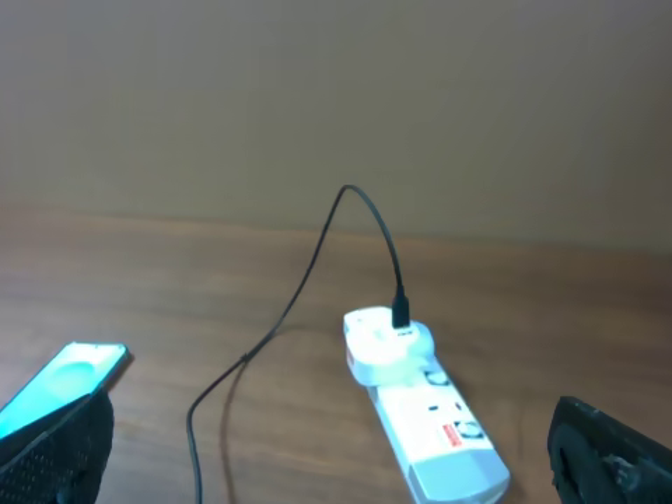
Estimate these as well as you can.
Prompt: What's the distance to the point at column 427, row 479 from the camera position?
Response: 29.4 cm

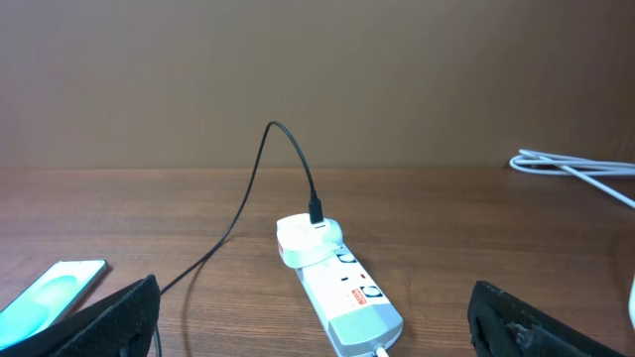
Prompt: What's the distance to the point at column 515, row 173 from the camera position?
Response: 59.6 cm

